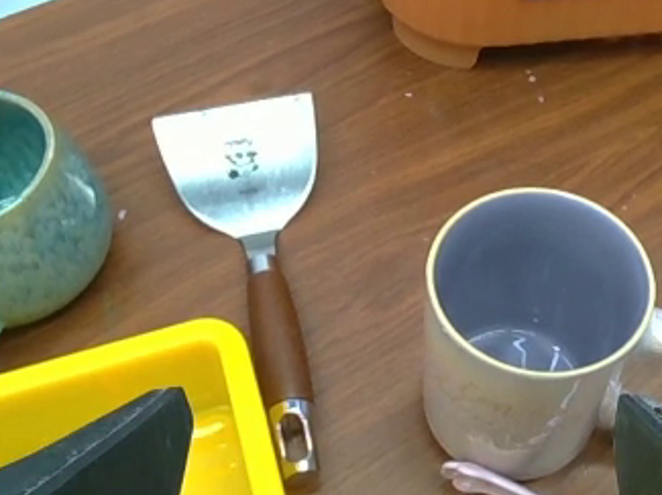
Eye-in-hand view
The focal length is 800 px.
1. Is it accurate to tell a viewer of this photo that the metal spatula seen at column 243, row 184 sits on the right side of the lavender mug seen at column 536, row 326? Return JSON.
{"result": "no"}
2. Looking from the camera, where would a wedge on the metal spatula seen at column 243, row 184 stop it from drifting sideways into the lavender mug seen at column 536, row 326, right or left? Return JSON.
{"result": "right"}
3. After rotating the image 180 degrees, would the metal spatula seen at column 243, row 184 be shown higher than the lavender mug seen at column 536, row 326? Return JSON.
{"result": "no"}
